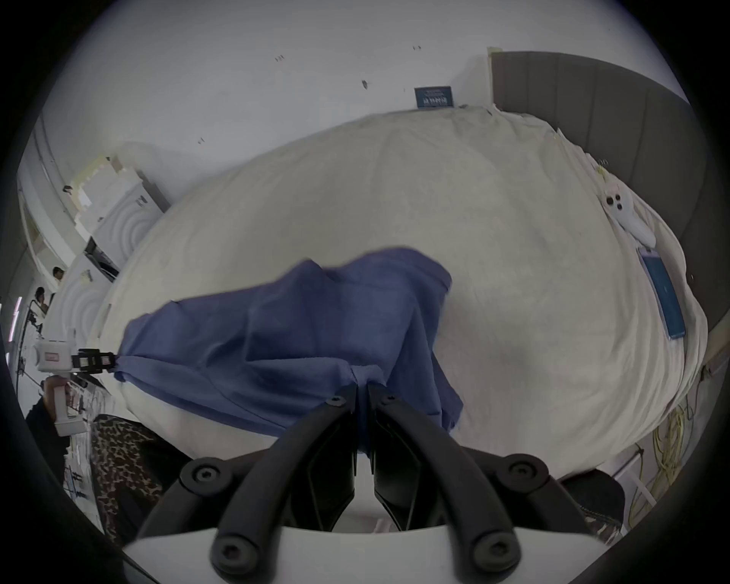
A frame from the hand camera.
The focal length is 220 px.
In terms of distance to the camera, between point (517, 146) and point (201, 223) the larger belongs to point (201, 223).
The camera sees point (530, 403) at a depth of 124mm.
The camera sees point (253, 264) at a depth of 301mm.
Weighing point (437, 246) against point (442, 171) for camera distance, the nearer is point (437, 246).
